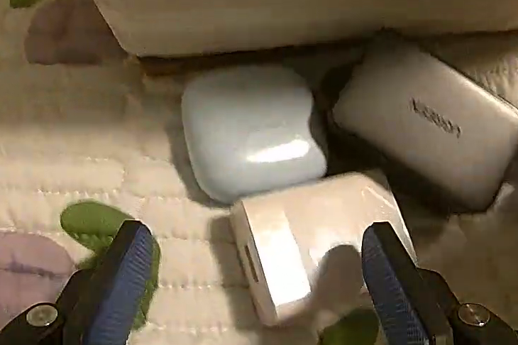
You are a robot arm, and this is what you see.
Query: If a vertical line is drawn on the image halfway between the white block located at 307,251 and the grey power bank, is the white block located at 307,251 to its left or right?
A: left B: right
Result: A: left
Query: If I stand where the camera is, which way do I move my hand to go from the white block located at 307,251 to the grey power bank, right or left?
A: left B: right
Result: B: right
